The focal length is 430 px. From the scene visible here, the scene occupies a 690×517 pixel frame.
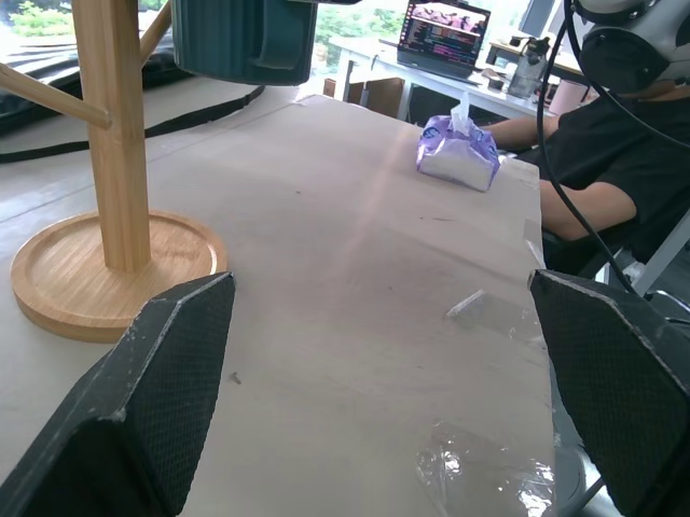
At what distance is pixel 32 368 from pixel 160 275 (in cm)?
8.4

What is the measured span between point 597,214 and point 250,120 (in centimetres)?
60.4

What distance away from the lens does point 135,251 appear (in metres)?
0.263

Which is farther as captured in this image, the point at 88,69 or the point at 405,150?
the point at 405,150

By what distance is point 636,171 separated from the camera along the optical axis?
745 millimetres

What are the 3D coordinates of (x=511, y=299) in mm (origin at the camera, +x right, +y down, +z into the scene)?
(140, 34, 362)

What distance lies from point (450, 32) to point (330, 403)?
1.626m

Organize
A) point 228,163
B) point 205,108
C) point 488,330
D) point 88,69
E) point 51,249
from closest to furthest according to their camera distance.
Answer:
point 88,69 → point 51,249 → point 488,330 → point 228,163 → point 205,108

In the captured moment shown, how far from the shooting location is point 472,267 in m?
0.390

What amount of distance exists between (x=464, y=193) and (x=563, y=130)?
0.503m

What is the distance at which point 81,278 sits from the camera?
0.823ft

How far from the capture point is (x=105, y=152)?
22.4cm

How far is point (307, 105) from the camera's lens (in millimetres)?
684

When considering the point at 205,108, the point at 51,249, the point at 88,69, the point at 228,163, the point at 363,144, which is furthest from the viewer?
the point at 363,144

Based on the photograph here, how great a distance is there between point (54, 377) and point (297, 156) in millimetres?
359

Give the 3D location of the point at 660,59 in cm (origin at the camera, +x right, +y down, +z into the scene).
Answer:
(21.8, -14.0, 29.3)

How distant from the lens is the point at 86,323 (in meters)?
0.224

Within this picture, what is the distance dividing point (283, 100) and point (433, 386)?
0.548m

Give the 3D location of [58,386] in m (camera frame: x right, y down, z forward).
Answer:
(-0.139, 0.061, 0.204)

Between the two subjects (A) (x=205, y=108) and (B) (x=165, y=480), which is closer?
(B) (x=165, y=480)

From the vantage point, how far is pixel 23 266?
24.6cm

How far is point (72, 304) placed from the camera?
23.4cm
